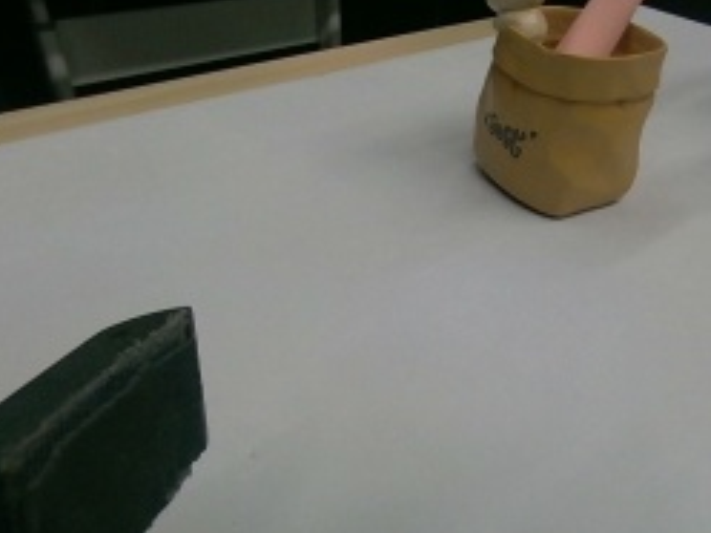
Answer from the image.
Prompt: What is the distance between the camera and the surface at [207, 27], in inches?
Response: Depth: 69.1 in.

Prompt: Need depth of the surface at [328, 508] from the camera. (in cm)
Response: That's 17.3 cm.

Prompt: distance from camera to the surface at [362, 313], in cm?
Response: The camera is 23.7 cm from the surface at [362, 313].

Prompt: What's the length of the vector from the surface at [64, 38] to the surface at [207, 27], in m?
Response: approx 0.350 m

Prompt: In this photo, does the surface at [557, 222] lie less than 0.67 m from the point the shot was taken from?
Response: Yep

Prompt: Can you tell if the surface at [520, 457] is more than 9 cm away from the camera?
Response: Yep

